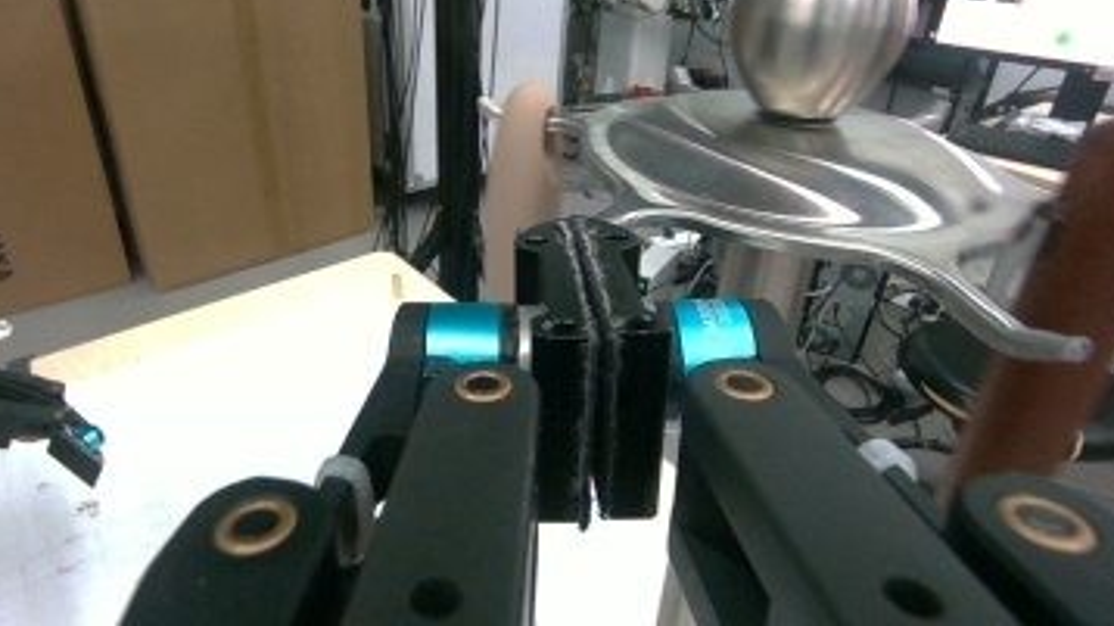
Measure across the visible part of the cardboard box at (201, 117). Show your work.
True size: about 75.5 cm
Edges: (106, 127), (366, 100)
Apparent size = sqrt((366 - 106)^2 + (127 - 100)^2) = 261 px
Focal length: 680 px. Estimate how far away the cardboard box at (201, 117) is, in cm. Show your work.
Depth = focal length * true size / apparent size = 680 * 75.5 / 261 = 196.7 cm
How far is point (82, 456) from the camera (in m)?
0.432
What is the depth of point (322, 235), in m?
2.306
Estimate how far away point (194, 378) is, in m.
0.669
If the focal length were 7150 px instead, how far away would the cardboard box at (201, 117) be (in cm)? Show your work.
Depth = focal length * true size / apparent size = 7150 * 75.5 / 261 = 2068.3 cm
